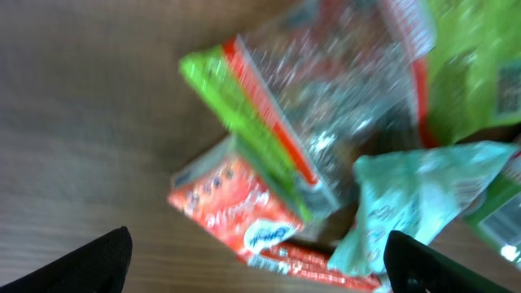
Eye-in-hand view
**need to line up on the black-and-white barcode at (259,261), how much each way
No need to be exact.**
0 centimeters right and 10 centimeters down

